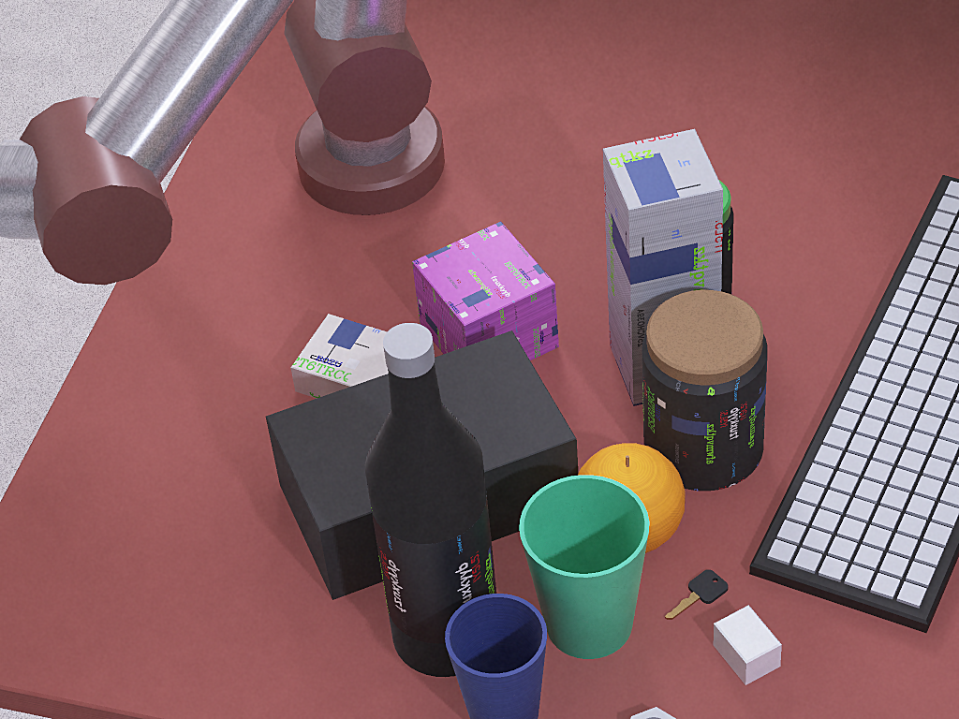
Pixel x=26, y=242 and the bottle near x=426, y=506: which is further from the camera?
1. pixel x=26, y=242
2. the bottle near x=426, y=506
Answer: 1. pixel x=26, y=242
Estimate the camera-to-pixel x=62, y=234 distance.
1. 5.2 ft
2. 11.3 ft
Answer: 1. 5.2 ft
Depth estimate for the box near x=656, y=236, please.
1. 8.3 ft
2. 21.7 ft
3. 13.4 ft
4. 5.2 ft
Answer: 4. 5.2 ft
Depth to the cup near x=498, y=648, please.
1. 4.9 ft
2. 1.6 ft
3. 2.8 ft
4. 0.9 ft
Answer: 1. 4.9 ft
